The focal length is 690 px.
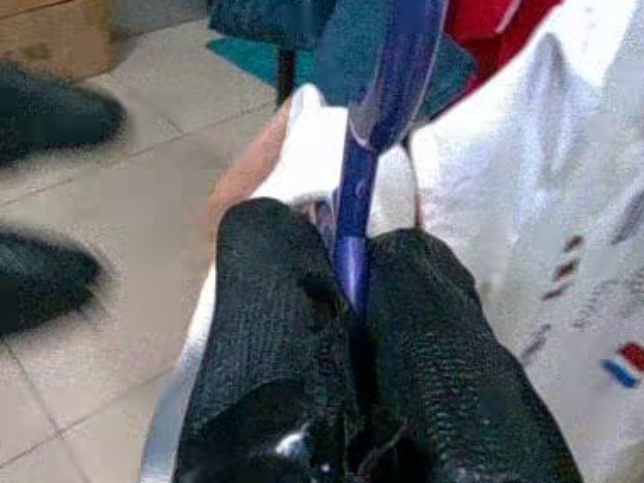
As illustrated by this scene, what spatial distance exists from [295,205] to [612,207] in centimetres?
39.0

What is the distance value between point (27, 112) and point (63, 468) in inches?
35.11

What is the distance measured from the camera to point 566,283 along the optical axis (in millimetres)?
470

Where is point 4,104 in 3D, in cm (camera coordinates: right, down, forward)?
(-7.3, -3.1, 15.3)

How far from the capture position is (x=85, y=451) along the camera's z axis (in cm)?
95.2

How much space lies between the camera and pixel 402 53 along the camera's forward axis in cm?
6.4

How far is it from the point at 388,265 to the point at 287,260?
13 mm

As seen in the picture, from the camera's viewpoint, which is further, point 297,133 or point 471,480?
point 297,133

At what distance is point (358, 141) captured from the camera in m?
0.076

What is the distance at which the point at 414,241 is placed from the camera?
3.45 inches

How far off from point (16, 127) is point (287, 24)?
50.3cm

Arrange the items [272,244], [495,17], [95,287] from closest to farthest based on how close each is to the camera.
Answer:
1. [272,244]
2. [95,287]
3. [495,17]

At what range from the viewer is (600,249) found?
47.8 cm

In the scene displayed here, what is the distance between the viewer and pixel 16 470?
0.928 meters

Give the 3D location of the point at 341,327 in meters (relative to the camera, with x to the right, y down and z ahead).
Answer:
(0.002, 0.009, 0.072)

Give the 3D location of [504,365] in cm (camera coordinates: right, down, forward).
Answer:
(1.8, 1.2, 7.0)

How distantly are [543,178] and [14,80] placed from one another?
0.284m

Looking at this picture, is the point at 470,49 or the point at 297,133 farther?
the point at 470,49

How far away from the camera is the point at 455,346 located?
0.224 feet

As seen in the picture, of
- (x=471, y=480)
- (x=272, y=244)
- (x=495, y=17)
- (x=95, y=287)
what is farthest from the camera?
(x=495, y=17)

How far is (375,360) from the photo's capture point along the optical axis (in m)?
0.072

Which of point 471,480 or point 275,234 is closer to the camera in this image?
point 471,480
